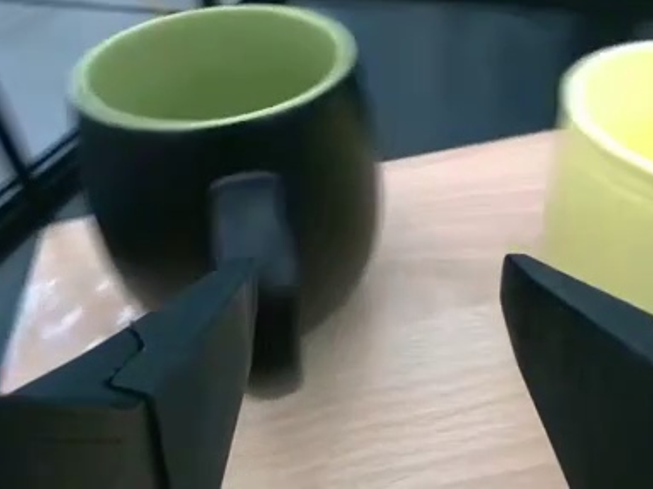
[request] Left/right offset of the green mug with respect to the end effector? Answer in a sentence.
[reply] The sideways correction needed to align the end effector with the green mug is 37 millimeters to the left.
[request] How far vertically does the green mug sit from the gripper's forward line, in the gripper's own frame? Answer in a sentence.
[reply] In the end effector frame, the vertical misalignment between the approach axis and the green mug is 14 millimeters up.
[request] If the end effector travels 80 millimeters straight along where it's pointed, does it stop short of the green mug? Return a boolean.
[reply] False
